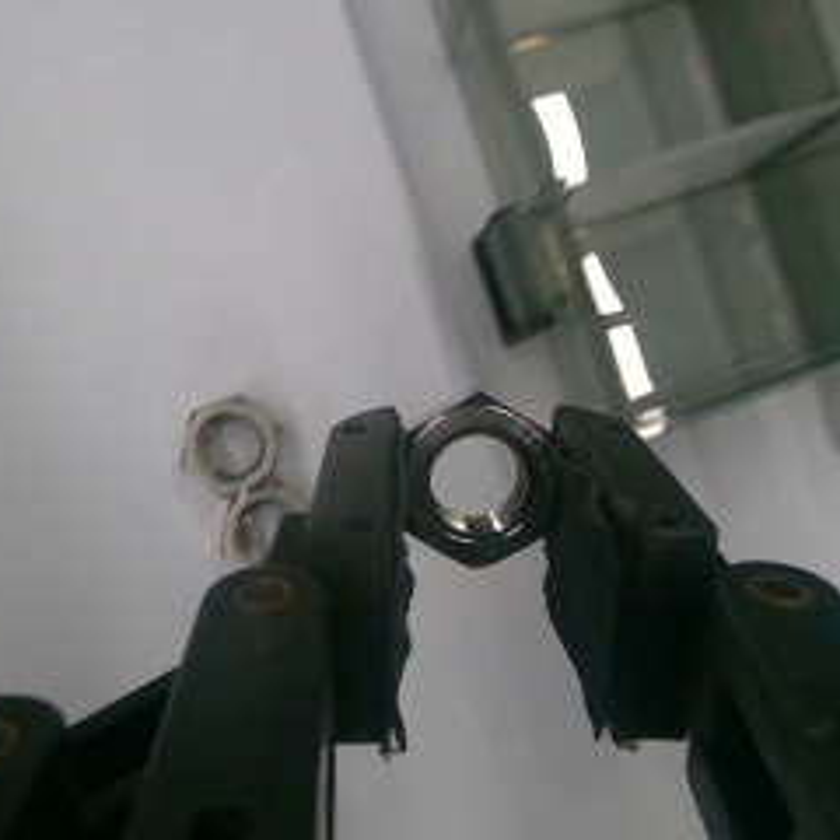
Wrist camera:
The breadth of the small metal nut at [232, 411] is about 2 cm.
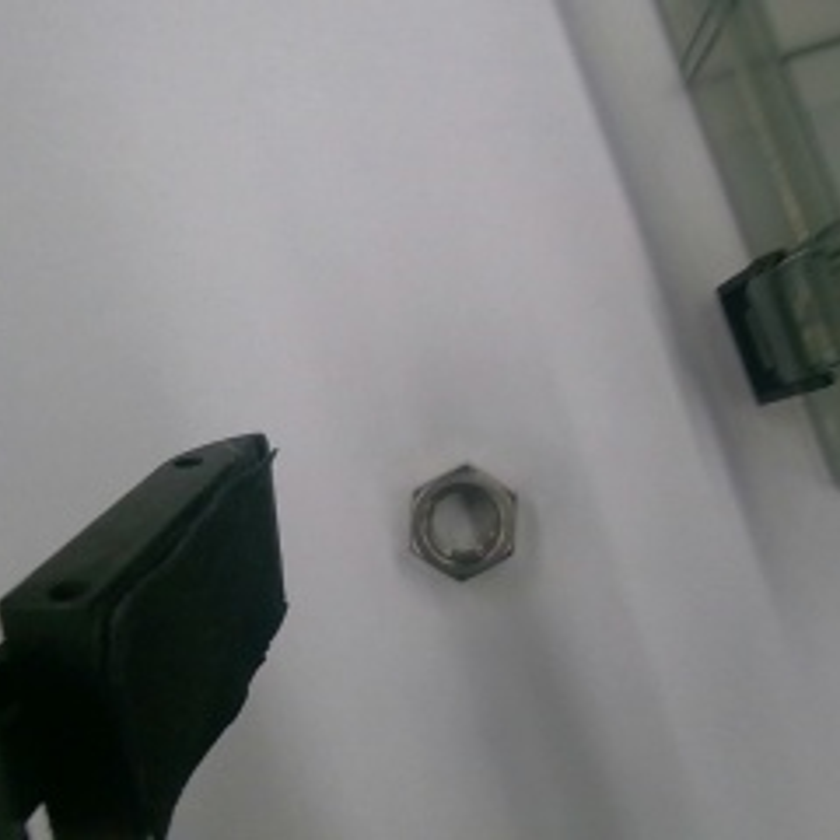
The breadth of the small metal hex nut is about 2 cm.
